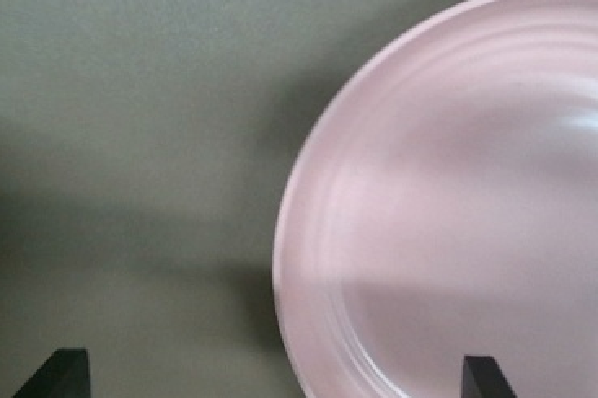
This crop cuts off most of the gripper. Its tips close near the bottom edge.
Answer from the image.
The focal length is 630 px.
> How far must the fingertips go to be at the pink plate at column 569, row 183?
approx. 0.138 m
